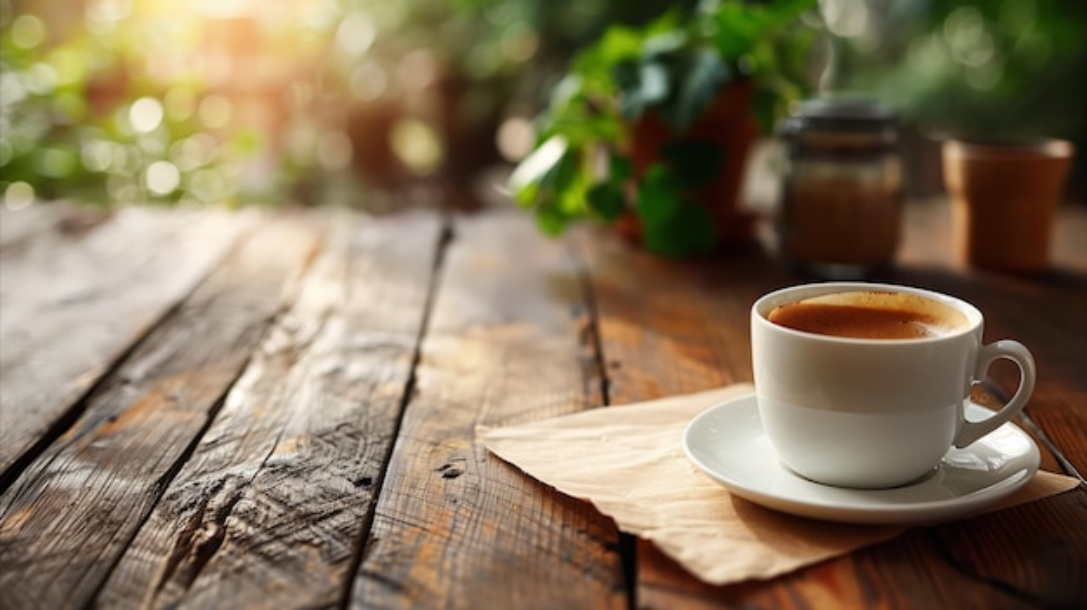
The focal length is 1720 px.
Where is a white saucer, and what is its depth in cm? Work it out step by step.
Location: (912, 503)
Edge pixels: (690, 457), (1027, 482)
Span in pixels = sqrt((1027 - 690)^2 + (482 - 457)^2) = 338 px
Actual span ≈ 14.6 cm
Depth = focal length * actual span / span in pixels = 1720 * 14.6 / 338 = 74.3 cm
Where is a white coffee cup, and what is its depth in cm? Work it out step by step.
Location: (876, 390)
Edge pixels: (757, 393), (1032, 383)
Span in pixels = sqrt((1032 - 757)^2 + (393 - 383)^2) = 275 px
Actual span ≈ 11.6 cm
Depth = focal length * actual span / span in pixels = 1720 * 11.6 / 275 = 72.6 cm
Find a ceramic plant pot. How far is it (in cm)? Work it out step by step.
Location: (733, 167)
Edge pixels: (718, 245), (723, 89)
Span in pixels = sqrt((723 - 718)^2 + (245 - 89)^2) = 156 px
Actual span ≈ 10.8 cm
Depth = focal length * actual span / span in pixels = 1720 * 10.8 / 156 = 119.1 cm
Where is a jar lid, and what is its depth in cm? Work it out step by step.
Location: (841, 115)
Edge pixels: (783, 122), (895, 115)
Span in pixels = sqrt((895 - 783)^2 + (122 - 115)^2) = 112 px
Actual span ≈ 7.2 cm
Depth = focal length * actual span / span in pixels = 1720 * 7.2 / 112 = 110.6 cm
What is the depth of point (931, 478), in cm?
74.2
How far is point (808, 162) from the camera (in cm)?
111.2
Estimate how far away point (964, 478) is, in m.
0.740
